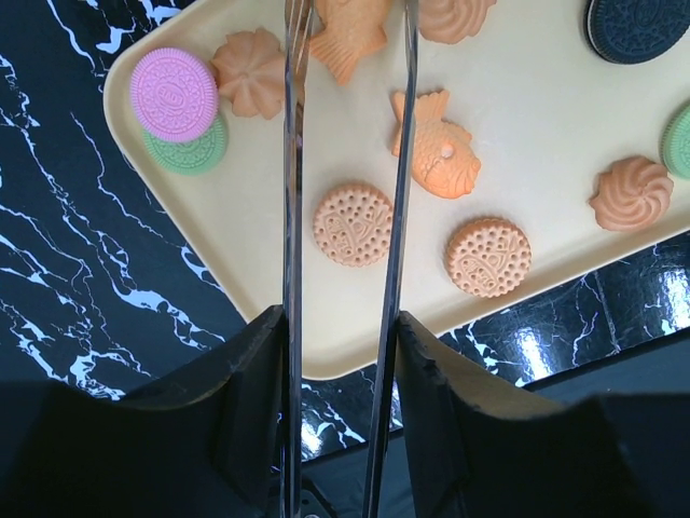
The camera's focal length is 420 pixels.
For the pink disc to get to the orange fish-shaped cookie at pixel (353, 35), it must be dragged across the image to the right.
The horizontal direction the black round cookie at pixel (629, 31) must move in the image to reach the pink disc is left.
